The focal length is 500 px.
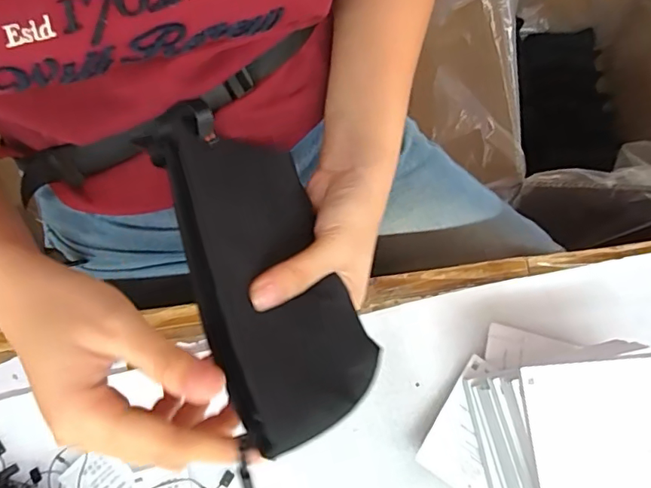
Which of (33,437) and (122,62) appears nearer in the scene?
(122,62)

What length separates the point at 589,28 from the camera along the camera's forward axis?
1.214 m

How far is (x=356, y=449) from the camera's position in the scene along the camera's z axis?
0.377m

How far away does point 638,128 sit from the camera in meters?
1.121

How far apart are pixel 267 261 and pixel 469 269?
0.208 meters

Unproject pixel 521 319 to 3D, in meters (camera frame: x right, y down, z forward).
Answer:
(0.154, 0.060, 0.397)

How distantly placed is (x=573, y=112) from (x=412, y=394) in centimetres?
108.3

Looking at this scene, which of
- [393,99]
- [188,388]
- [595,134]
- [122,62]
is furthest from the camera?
[595,134]

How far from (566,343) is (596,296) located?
0.050 metres

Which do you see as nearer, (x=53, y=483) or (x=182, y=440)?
(x=182, y=440)

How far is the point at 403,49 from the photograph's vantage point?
347 millimetres

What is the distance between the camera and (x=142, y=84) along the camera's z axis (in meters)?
0.280

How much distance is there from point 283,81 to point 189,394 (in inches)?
8.83

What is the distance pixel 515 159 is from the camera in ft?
2.008

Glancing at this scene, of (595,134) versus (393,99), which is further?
(595,134)

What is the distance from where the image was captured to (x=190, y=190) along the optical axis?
266 millimetres

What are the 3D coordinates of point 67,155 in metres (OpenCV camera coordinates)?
(-0.171, -0.059, 0.328)

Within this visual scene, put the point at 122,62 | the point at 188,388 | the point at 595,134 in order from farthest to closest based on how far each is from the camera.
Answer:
the point at 595,134, the point at 122,62, the point at 188,388

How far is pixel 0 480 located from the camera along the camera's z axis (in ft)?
1.151

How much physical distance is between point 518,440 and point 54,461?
12.67 inches

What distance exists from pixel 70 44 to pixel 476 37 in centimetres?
60.7

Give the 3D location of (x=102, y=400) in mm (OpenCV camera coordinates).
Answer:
(-97, 68, 215)

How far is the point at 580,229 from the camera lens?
648 millimetres
